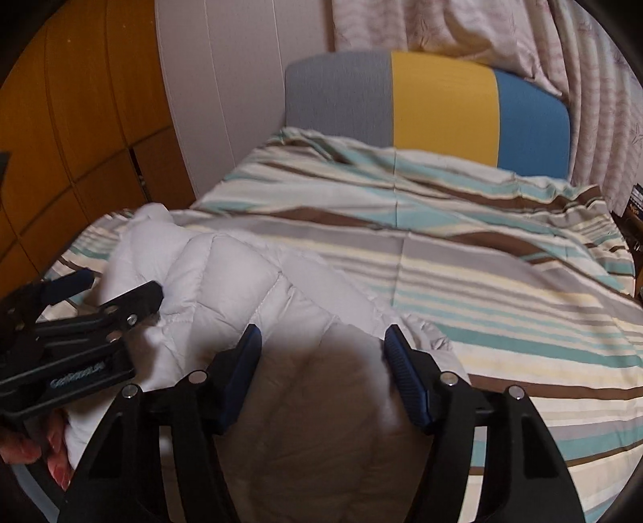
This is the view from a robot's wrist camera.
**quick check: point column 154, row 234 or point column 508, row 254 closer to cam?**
Point column 154, row 234

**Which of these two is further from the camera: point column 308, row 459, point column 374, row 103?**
Point column 374, row 103

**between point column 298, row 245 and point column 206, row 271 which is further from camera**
Point column 298, row 245

